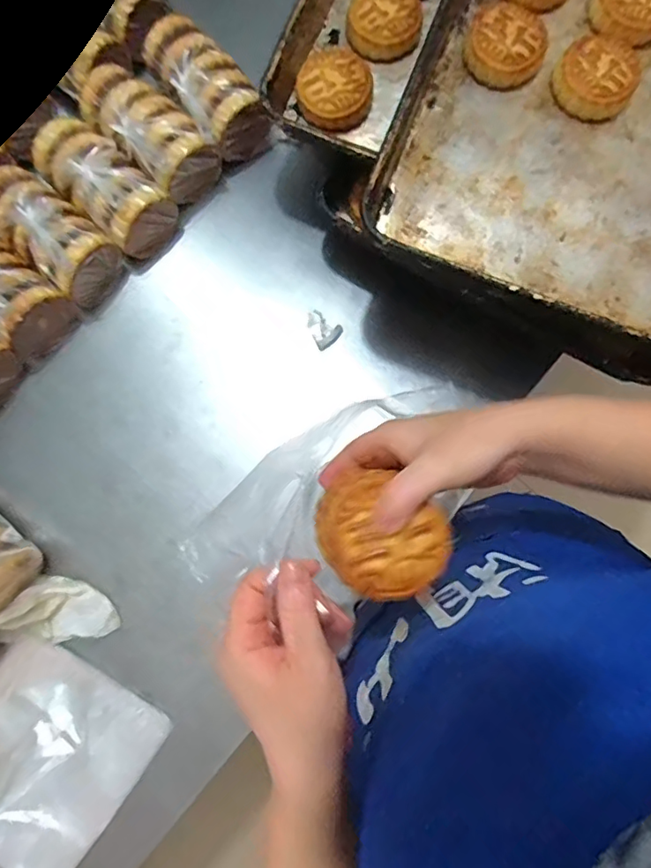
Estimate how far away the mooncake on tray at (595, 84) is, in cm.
51.9
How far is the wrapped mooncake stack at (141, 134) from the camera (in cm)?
62.2
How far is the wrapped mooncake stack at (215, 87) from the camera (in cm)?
63.4
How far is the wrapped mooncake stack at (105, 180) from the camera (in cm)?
60.9
